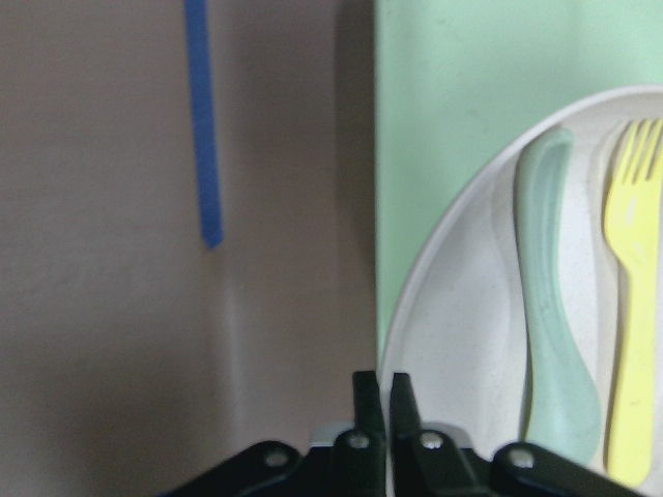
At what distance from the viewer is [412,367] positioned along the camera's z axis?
0.17 meters

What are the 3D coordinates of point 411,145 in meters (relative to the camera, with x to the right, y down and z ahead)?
(0.036, -0.052, 0.244)

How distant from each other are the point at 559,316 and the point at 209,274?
0.528 feet

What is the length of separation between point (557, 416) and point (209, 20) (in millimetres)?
230

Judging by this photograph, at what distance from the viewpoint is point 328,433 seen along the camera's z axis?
0.11m

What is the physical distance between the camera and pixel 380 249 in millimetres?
256

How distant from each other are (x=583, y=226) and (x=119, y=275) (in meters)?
0.20

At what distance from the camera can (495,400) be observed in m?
0.19

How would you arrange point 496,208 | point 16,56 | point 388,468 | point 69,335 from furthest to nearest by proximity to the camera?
point 69,335 → point 16,56 → point 496,208 → point 388,468

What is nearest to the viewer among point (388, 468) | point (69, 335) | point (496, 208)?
point (388, 468)

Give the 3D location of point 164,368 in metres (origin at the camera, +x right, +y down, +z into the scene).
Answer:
(-0.089, 0.060, 0.244)

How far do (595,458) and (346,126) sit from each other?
18.9 centimetres

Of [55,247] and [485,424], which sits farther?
[55,247]

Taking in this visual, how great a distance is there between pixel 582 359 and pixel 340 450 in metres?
0.14

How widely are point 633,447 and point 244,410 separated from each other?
7.26 inches

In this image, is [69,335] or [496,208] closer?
[496,208]

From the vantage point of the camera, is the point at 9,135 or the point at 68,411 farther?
the point at 68,411

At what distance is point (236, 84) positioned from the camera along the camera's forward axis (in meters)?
0.23

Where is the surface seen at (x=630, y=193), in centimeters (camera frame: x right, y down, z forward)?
(11.2, -2.1, 18.7)

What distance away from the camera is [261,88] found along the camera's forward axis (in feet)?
0.77

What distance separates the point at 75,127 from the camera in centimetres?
21.5

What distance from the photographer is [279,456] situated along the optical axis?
0.328 ft

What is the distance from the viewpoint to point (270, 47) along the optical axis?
0.23 metres
